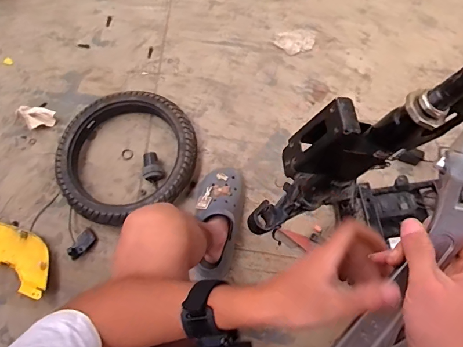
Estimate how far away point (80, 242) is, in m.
0.904
